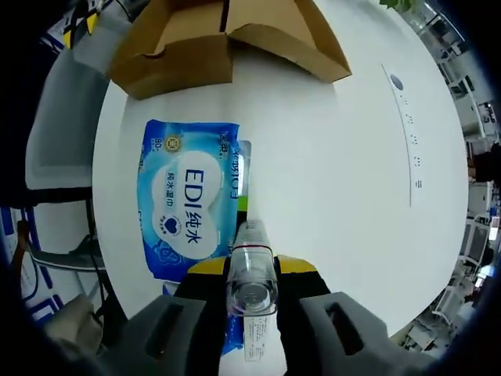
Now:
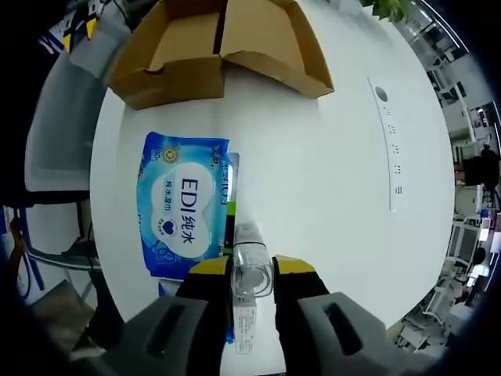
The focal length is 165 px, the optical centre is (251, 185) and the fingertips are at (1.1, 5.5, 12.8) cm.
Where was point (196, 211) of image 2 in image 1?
[201, 206]
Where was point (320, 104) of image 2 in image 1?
[336, 89]
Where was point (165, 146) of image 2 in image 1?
[167, 133]
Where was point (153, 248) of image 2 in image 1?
[155, 248]
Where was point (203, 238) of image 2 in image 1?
[210, 237]
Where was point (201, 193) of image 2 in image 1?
[208, 186]
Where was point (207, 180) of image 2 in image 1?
[215, 171]
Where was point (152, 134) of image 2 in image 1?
[152, 121]
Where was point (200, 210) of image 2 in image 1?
[206, 205]
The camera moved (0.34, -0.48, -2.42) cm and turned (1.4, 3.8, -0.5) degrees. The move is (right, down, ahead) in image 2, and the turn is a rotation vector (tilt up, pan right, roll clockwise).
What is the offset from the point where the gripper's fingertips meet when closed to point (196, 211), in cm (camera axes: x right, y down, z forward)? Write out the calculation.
Match in image 1: (201, 206)
Lens distortion: small
Without the rotation = (201, 206) rotated by (-1.4, -3.8, 0.5) degrees = (188, 210)
Shift in x = 188 − 196 = -8 px, too small to triangulate
Depth ≈ 17.1 cm
Right of the camera ≈ -6.0 cm
Down from the camera ≈ 2.8 cm
From the fingertips = (right, down, depth) − fingertips = (-6.0, 2.8, 17.1) − (1.1, 5.5, 12.8) = (-7.1, -2.7, 4.3) cm
Between the fingers? no
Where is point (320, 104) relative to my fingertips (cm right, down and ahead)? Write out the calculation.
Match in image 1: (336, 89)
Lens distortion: too large to triangulate
Depth ≈ 22.5 cm
Right of the camera ≈ 11.1 cm
Down from the camera ≈ -13.0 cm
From the fingertips = (right, down, depth) − fingertips = (11.1, -13.0, 22.5) − (1.1, 5.5, 12.8) = (10.0, -18.5, 9.7) cm
Between the fingers? no
